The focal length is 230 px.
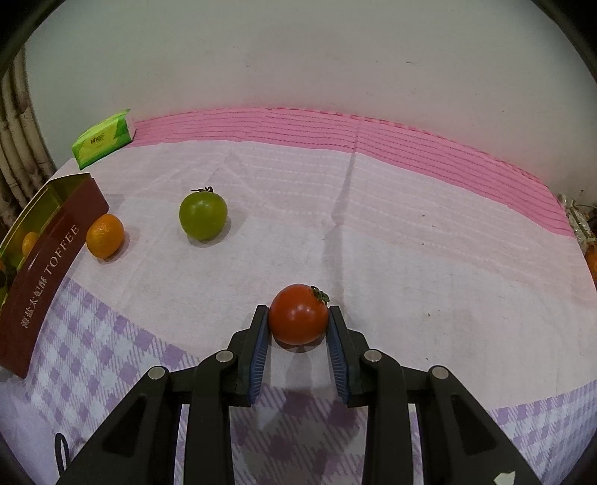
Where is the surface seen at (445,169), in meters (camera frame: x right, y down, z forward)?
(0.195, -0.110, 0.241)

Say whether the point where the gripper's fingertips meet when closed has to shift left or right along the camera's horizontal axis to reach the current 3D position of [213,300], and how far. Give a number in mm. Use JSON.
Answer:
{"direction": "left", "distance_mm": 54}

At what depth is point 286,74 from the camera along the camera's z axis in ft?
0.99

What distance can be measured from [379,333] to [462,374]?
6.6 centimetres

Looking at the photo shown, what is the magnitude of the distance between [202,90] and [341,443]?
0.54 metres

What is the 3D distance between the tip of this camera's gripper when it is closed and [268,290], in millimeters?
26

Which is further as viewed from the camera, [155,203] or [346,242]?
[155,203]

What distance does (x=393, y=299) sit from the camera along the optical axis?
5.32 inches

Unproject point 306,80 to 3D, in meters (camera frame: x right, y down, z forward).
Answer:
(0.016, -0.289, 0.305)

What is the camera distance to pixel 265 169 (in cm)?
22.4

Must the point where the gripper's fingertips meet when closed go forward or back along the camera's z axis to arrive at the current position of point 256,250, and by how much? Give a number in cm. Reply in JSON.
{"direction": "forward", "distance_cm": 3.1}

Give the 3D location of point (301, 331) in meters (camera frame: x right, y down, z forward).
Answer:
(0.002, 0.036, 0.104)

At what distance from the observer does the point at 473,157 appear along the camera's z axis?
0.883 ft

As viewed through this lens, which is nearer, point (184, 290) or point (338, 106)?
point (184, 290)

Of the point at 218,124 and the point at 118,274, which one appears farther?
the point at 218,124

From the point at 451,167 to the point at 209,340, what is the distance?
0.34m

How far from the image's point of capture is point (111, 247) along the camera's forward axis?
14.4 centimetres

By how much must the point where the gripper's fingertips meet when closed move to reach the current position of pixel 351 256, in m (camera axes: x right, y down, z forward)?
(0.037, -0.035, 0.027)

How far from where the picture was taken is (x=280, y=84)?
0.32 m

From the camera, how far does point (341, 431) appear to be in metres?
0.09

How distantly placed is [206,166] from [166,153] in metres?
0.10

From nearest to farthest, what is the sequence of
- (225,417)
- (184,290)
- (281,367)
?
(225,417) < (281,367) < (184,290)

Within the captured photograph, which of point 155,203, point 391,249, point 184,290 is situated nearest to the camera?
point 184,290

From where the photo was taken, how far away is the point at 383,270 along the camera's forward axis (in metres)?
0.15

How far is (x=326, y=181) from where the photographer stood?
0.690 ft

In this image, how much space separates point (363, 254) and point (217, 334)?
0.359ft

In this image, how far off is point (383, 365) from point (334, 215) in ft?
0.43
